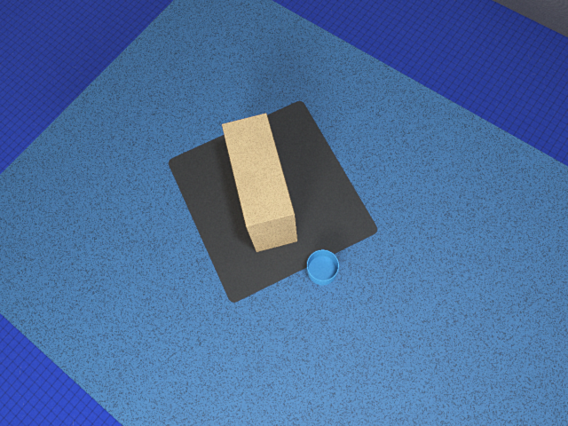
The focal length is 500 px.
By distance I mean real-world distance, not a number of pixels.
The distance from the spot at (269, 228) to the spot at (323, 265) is 0.168 meters.
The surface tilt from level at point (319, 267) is 0 deg.
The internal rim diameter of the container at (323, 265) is 0.061 meters.
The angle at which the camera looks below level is 70 deg.
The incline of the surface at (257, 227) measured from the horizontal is 89 deg.
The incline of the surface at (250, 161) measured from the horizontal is 0 deg.
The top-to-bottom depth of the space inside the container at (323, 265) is 0.042 meters.
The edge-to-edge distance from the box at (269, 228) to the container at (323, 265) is 0.050 meters.
